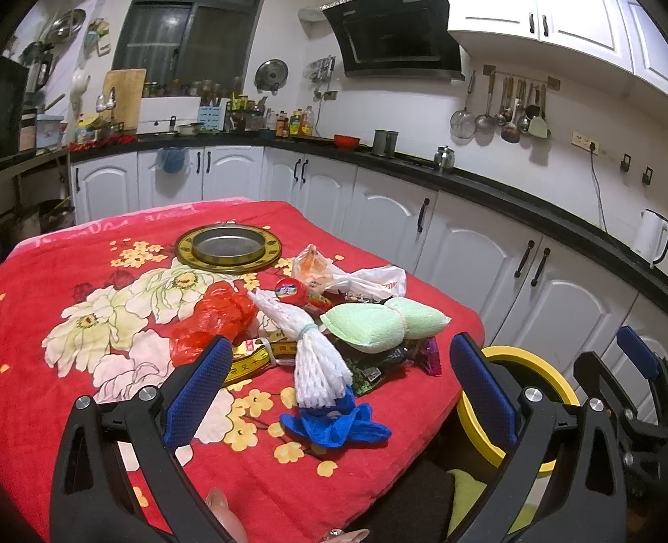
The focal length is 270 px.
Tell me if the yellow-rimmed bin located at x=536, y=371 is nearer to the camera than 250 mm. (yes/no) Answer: no
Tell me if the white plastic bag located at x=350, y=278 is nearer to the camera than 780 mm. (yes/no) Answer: yes
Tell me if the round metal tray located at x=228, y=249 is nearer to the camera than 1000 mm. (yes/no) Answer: yes
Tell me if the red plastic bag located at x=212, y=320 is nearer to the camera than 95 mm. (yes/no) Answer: no
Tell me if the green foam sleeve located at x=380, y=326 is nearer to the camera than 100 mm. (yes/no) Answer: no
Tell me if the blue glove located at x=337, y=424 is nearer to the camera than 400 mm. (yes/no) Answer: yes
